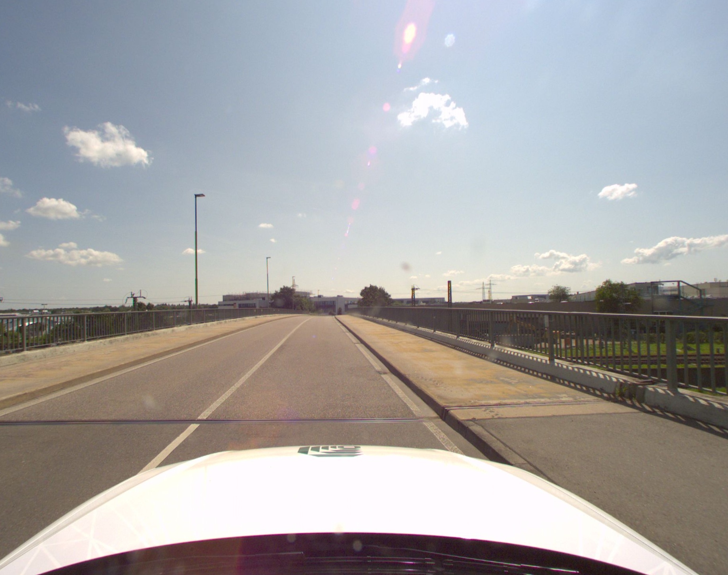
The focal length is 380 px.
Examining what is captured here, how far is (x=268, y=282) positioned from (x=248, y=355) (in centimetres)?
4434

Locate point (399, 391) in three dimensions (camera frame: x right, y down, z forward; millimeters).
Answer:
(588, 1757, 6600)

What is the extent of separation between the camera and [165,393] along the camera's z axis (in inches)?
246

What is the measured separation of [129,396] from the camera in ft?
19.4

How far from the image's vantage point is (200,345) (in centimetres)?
1385

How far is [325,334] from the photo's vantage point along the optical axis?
18754 millimetres

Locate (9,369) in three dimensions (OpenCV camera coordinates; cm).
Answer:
(-779, 176, 761)

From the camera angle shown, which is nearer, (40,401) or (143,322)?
(40,401)

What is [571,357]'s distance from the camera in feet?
22.7

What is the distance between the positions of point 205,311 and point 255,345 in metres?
12.1

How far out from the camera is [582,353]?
657 centimetres

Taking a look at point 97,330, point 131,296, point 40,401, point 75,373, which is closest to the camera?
point 40,401

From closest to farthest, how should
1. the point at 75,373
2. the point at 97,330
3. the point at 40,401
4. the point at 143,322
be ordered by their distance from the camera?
1. the point at 40,401
2. the point at 75,373
3. the point at 97,330
4. the point at 143,322

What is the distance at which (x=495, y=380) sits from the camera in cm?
681

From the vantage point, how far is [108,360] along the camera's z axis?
893 cm

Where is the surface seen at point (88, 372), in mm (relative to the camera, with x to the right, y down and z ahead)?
(-5761, 1746, 7406)

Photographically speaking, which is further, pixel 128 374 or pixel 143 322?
pixel 143 322

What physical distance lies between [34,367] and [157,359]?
2.81m

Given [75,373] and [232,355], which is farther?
[232,355]

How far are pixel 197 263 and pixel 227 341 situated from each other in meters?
10.5

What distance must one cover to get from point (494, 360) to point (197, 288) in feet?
64.8

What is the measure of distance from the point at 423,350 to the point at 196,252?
58.8 feet

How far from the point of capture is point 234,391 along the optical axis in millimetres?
6470
